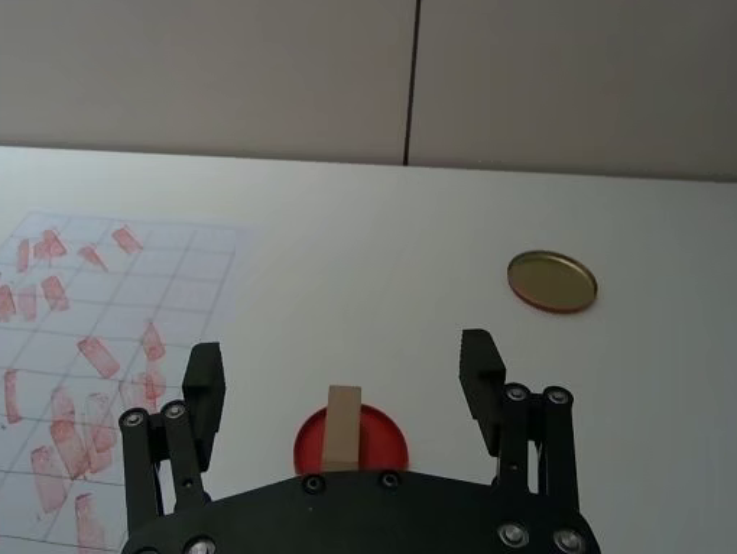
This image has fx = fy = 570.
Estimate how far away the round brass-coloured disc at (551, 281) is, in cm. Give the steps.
True size ≈ 6.5 cm
Opposite edges: (509, 267), (595, 296)
Size in the image = √((595 - 509)² + (296 - 267)²) = 91 px
Depth = focal length · true size / size in the image = 570 · 6.5 / 91 = 40.7 cm
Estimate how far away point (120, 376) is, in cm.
37.1
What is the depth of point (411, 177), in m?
0.55
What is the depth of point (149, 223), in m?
0.49
